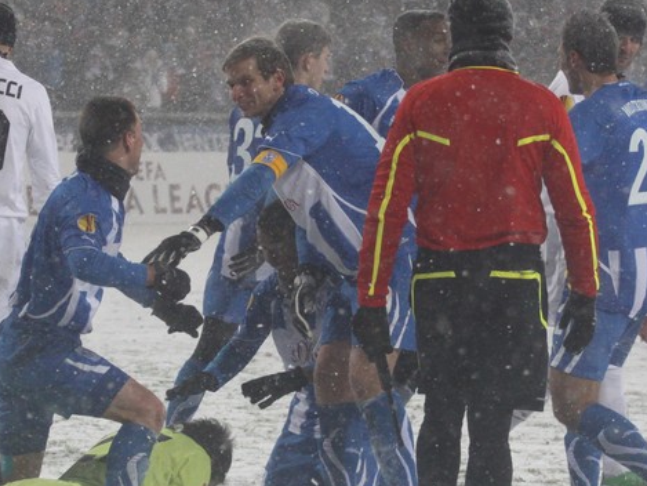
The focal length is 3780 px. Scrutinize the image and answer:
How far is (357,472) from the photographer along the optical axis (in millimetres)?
12422

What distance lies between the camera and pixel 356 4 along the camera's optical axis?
62367mm

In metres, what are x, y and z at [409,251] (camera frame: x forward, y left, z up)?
(11.96, -0.27, -0.03)

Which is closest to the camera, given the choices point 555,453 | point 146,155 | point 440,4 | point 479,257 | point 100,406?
point 479,257

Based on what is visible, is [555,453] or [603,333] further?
[555,453]

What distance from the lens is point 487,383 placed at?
9693 millimetres

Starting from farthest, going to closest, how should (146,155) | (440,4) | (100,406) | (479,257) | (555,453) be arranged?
(440,4)
(146,155)
(555,453)
(100,406)
(479,257)

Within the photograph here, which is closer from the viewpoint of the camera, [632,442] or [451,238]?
[451,238]

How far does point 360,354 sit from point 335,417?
932 millimetres

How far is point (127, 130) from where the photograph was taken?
11.8m

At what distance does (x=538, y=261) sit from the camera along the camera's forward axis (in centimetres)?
981

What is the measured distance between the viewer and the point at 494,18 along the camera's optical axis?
9.97 metres

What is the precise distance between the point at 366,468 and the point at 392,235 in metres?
2.95

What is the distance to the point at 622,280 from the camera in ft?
41.0

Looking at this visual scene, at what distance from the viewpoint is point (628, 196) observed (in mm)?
12453

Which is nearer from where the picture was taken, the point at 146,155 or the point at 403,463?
the point at 403,463

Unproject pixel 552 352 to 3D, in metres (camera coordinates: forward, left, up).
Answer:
(13.23, -0.80, -0.38)

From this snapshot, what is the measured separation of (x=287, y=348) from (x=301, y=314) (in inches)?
62.8

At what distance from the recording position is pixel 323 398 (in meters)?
12.0

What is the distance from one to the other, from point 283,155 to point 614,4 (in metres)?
4.60

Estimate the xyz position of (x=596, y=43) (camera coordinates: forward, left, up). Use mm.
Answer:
(11992, -867, 633)

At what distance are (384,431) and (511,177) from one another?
1992 millimetres

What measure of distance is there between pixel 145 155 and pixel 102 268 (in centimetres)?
3871
